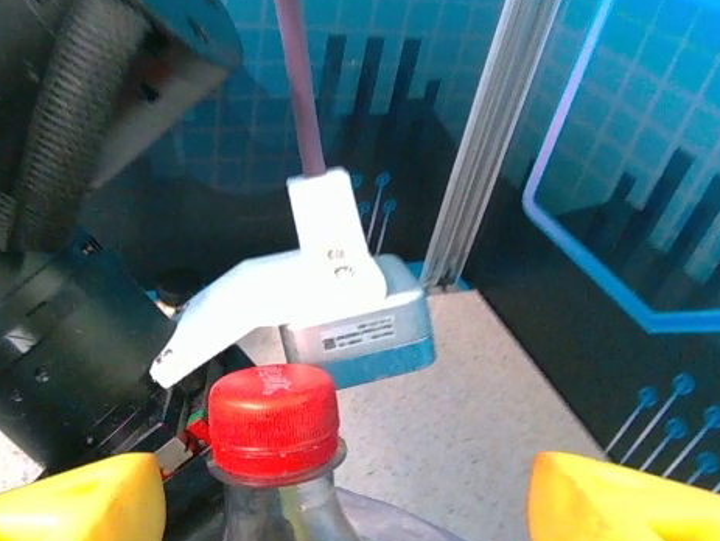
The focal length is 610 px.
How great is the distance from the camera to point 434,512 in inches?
21.28

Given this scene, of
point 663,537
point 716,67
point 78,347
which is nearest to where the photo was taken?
point 663,537

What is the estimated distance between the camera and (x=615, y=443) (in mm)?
621

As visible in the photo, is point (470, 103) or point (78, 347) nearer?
point (78, 347)

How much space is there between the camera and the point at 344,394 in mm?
627

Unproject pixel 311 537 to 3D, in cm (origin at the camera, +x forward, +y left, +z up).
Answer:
(9.5, 0.8, -4.1)

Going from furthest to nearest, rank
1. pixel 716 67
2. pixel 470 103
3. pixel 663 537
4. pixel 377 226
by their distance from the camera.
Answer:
pixel 377 226, pixel 470 103, pixel 716 67, pixel 663 537

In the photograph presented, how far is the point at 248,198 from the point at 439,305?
0.897 ft

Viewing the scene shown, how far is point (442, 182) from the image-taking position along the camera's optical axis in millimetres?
775

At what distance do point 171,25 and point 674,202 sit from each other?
52.4 centimetres

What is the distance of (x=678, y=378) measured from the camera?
0.550m

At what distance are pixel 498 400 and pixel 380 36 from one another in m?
0.402

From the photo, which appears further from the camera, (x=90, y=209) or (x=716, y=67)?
(x=90, y=209)

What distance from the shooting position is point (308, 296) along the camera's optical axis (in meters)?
0.166

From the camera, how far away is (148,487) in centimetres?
8.6

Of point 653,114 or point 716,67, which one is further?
point 653,114

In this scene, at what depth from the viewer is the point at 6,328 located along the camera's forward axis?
0.152 meters

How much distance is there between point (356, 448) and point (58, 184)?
0.487m

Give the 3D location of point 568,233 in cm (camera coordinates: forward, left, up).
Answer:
(65.8, -22.2, 3.9)

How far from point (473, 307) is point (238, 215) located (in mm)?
316

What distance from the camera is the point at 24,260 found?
0.155m

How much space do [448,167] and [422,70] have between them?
0.142m

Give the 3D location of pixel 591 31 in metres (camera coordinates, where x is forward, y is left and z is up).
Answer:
(0.602, -0.229, 0.236)
